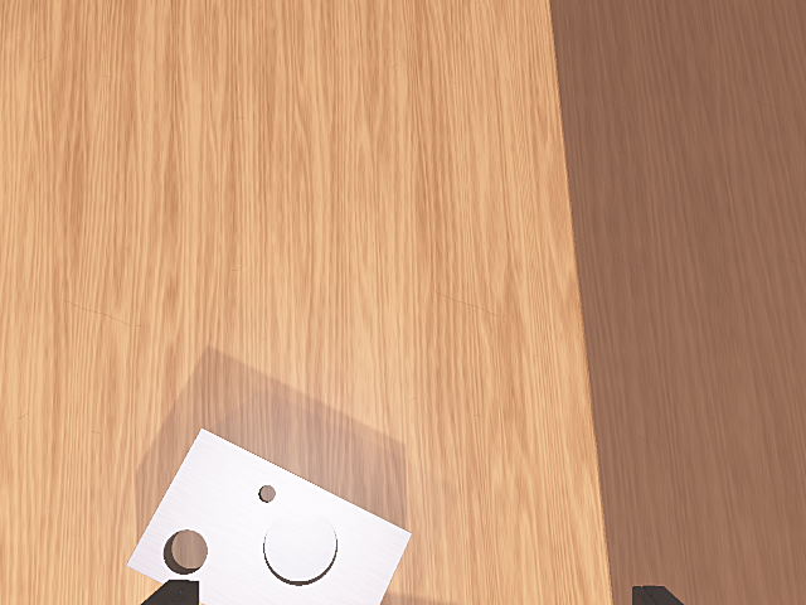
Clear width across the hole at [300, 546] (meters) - 0.04 meters
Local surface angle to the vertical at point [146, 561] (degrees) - 90°
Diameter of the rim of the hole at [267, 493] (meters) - 0.01 meters
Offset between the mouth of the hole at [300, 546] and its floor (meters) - 0.02 meters
